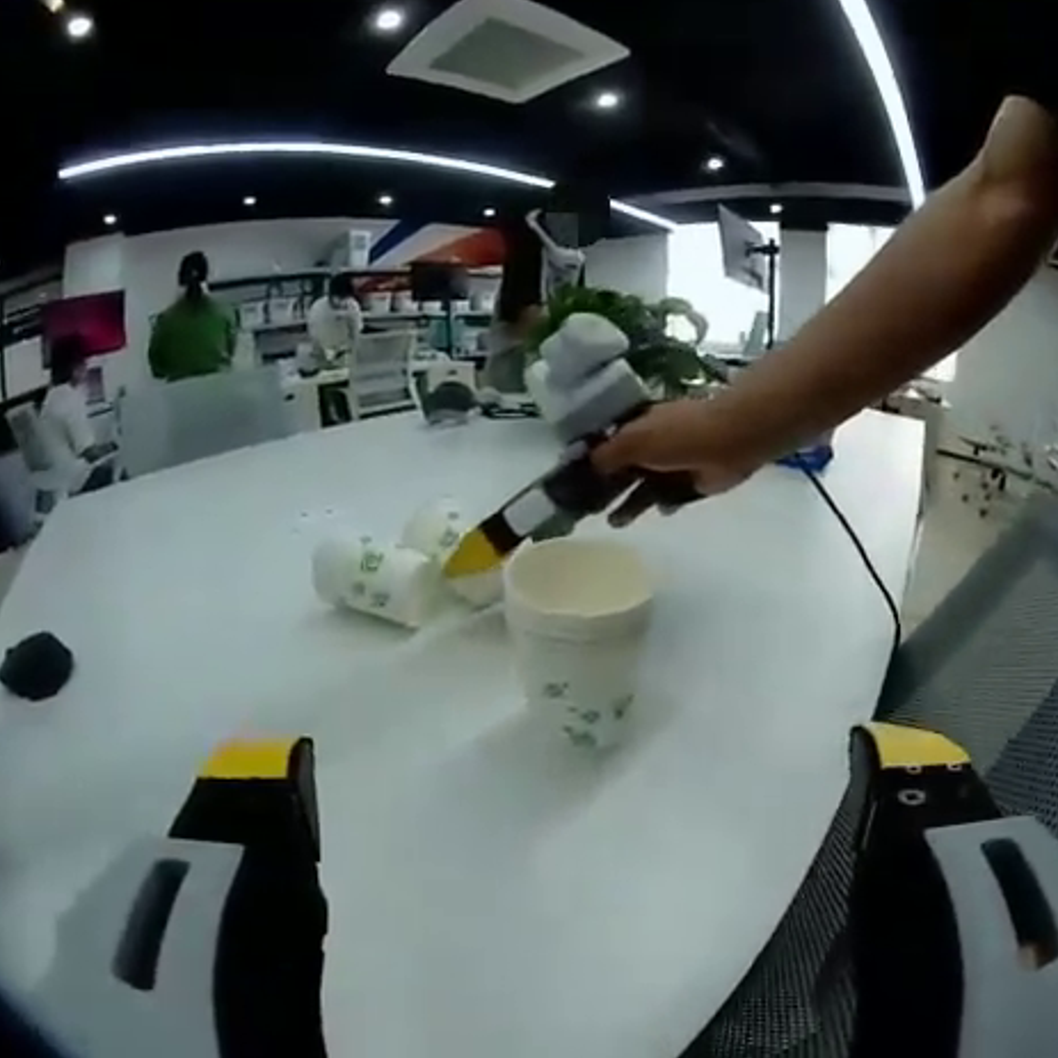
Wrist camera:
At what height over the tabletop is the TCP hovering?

4.8 inches

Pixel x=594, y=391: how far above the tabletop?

6.8 inches

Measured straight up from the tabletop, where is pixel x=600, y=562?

3.9 inches

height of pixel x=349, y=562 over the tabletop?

2.1 inches

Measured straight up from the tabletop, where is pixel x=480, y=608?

0.0 inches

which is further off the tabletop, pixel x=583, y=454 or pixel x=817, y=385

pixel x=817, y=385

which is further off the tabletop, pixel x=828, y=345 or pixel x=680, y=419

pixel x=828, y=345

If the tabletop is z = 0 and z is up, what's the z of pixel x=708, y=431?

6.1 inches

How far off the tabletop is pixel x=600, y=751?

0.0 inches

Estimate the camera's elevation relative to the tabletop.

8.4 inches

